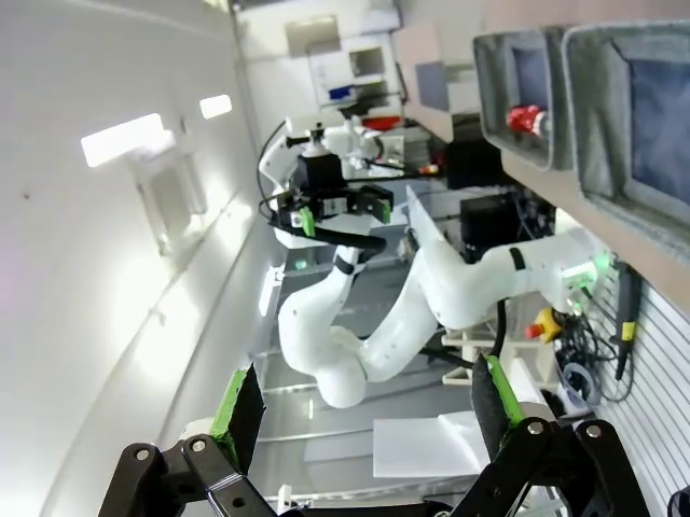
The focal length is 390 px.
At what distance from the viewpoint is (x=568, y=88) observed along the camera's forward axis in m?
0.387

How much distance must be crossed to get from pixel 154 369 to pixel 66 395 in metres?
0.789

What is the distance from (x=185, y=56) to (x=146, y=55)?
0.893 meters

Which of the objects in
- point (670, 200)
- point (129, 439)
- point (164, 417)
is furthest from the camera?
point (164, 417)

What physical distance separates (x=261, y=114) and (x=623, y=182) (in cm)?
587.2

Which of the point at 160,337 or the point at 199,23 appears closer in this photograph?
the point at 160,337

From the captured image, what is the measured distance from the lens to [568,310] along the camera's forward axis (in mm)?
832

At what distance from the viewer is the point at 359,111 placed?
5683mm

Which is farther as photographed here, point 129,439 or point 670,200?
point 129,439

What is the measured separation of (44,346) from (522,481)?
191.5cm

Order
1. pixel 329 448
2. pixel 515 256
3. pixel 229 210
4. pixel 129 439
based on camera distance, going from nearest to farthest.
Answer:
pixel 515 256
pixel 129 439
pixel 329 448
pixel 229 210

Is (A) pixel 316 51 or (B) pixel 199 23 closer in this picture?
(B) pixel 199 23

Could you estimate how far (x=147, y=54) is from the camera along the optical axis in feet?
8.484

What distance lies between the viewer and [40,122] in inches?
57.33

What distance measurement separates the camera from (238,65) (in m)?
5.164

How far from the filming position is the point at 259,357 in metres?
3.930

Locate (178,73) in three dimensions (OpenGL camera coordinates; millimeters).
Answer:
(-1555, 1814, -3158)

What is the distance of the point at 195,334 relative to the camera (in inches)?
111.64

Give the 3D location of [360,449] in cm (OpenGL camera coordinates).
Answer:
(12.9, -147.1, -295.6)

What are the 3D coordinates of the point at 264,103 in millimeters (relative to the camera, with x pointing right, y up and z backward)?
(-1209, 2474, -5543)

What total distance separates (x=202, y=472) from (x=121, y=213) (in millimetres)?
2484

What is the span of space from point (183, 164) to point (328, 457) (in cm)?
272.0

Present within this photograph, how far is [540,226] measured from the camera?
2.571 m
